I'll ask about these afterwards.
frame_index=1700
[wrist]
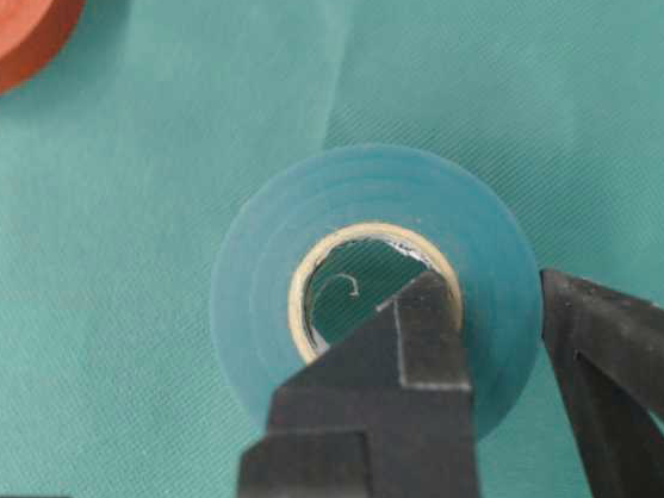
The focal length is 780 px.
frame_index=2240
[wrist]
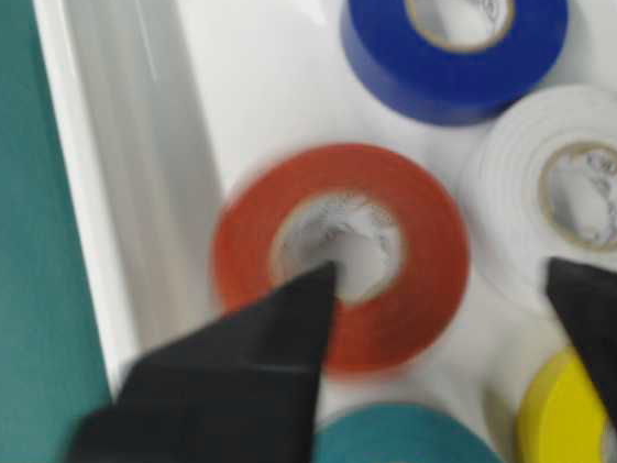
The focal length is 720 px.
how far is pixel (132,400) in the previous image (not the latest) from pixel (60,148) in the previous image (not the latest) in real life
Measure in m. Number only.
0.069
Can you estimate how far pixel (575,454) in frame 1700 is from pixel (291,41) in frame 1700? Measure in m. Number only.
0.135
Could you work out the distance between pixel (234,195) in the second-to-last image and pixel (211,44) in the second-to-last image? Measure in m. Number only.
0.042
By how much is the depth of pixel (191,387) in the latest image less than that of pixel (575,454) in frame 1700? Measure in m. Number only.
0.117
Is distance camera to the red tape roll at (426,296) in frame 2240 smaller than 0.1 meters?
Nope.
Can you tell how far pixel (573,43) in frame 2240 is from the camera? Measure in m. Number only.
0.257
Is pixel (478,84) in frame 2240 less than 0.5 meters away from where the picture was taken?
Yep.
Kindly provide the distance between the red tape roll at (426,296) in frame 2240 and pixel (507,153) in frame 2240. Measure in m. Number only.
0.057
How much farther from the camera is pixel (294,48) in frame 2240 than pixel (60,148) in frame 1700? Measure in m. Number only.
0.042
